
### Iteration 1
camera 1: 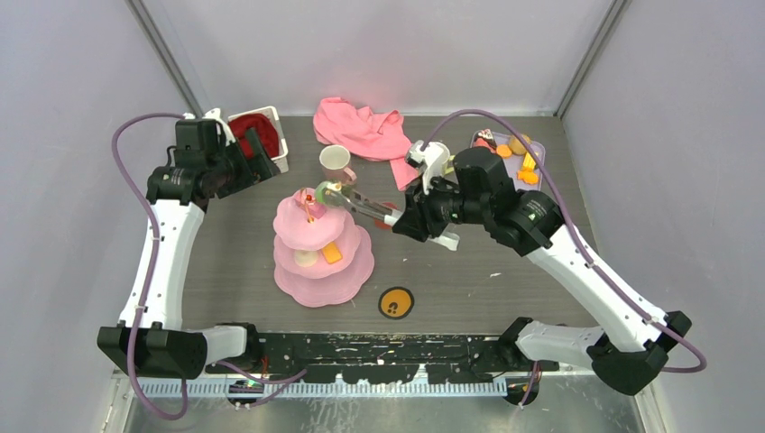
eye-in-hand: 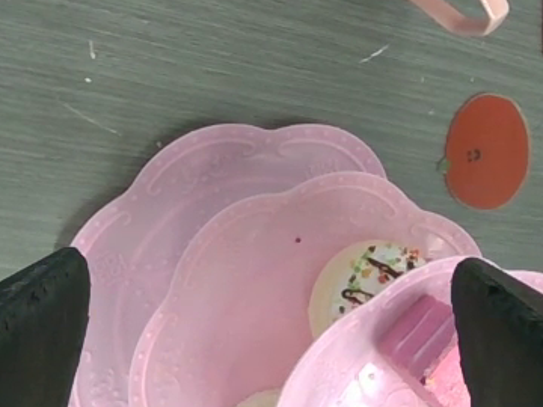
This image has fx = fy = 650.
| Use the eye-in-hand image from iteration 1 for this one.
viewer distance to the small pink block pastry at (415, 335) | 213mm. |

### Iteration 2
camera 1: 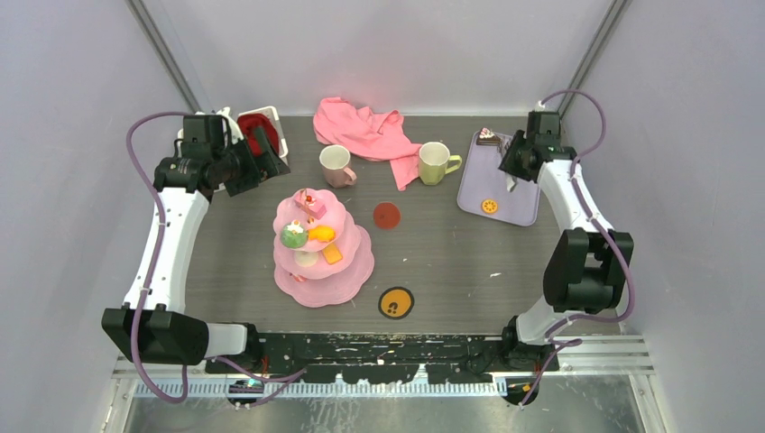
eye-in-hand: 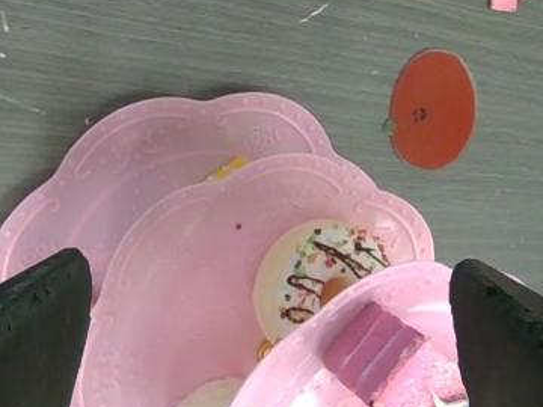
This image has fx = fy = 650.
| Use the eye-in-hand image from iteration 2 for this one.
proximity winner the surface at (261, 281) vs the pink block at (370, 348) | The pink block at (370, 348). |
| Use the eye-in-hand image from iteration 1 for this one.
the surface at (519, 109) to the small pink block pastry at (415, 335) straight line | 335mm. |
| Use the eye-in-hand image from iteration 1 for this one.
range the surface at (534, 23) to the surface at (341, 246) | 275mm. |
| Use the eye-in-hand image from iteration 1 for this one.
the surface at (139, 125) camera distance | 394mm. |
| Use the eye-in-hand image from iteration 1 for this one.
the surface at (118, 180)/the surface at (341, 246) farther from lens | The surface at (118, 180). |
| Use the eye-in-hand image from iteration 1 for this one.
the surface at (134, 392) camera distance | 291mm. |
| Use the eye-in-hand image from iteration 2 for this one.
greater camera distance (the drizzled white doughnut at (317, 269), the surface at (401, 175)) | The surface at (401, 175). |
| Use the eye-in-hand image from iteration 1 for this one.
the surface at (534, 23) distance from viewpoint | 490mm. |
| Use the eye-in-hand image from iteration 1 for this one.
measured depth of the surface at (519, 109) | 493mm. |
